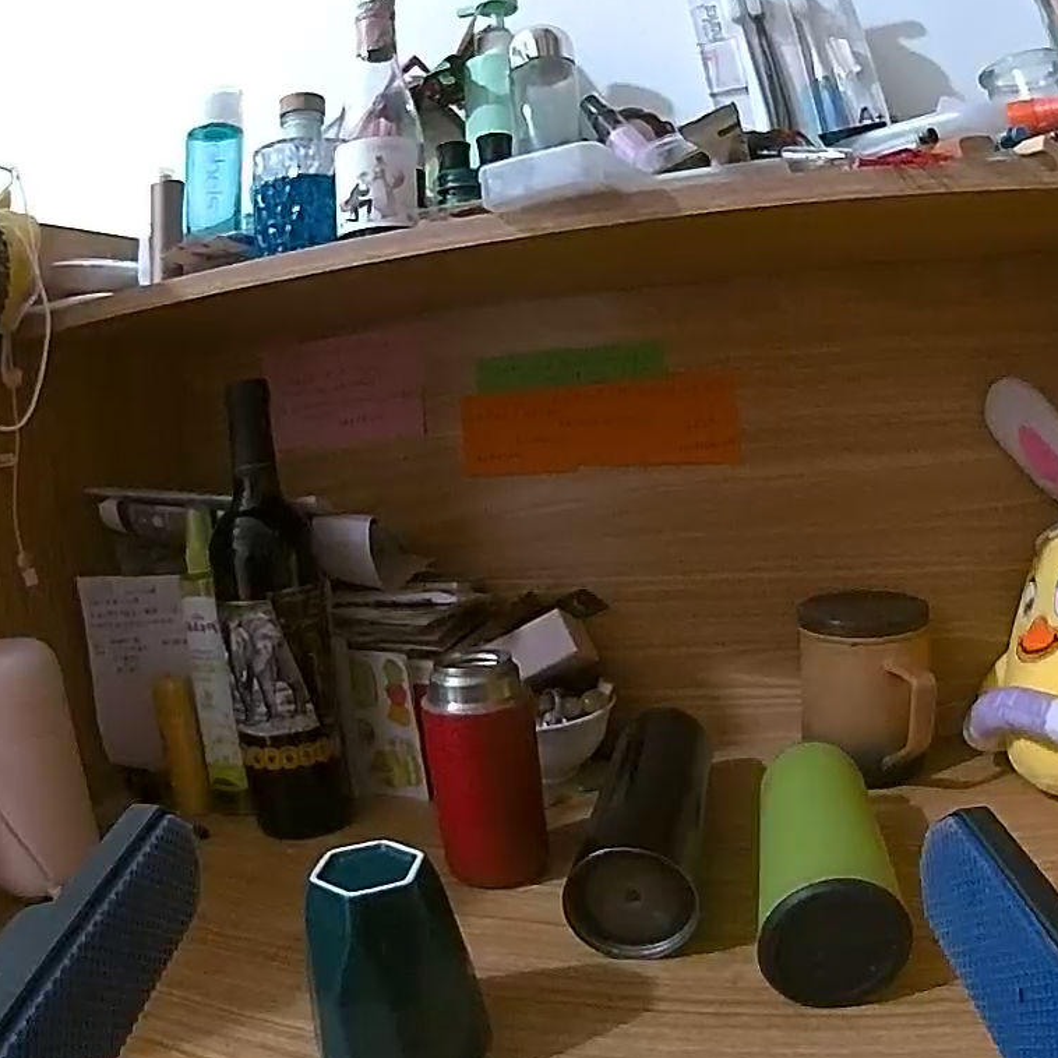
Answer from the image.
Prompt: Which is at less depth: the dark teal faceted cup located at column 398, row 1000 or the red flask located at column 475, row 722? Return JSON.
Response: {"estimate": "dark teal faceted cup"}

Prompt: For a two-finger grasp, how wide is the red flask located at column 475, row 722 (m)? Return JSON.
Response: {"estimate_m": 0.060}

